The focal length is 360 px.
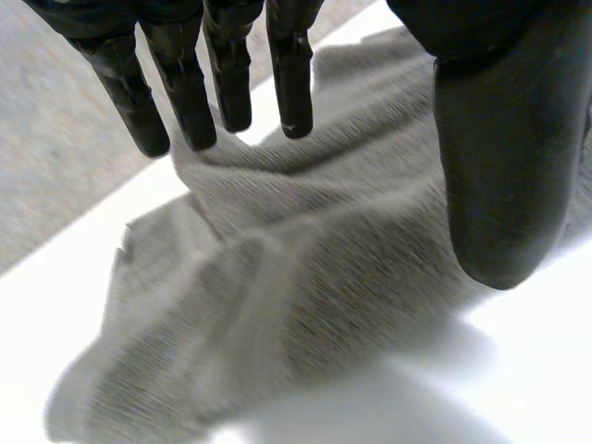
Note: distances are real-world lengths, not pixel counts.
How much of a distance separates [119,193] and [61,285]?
201 millimetres

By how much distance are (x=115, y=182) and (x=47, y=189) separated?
98mm

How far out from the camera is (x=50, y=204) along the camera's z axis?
576 mm

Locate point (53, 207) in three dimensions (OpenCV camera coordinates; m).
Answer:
(-0.392, -0.028, 0.579)

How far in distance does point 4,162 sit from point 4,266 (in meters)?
0.16

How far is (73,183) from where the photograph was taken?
0.59m

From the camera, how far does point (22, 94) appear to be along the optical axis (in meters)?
0.53

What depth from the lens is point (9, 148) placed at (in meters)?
0.53

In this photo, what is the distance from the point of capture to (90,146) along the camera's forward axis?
1.937 ft

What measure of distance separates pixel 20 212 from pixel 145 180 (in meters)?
0.19

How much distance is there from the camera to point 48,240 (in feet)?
1.90

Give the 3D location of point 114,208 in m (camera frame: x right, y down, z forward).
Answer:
(-0.284, -0.026, 0.561)

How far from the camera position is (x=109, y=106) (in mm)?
593

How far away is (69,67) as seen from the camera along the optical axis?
0.55m

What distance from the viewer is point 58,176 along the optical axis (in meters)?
0.57

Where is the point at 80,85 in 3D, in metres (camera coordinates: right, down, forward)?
(-0.340, -0.220, 0.566)

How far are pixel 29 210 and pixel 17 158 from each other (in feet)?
0.26

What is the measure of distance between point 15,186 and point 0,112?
0.352 ft
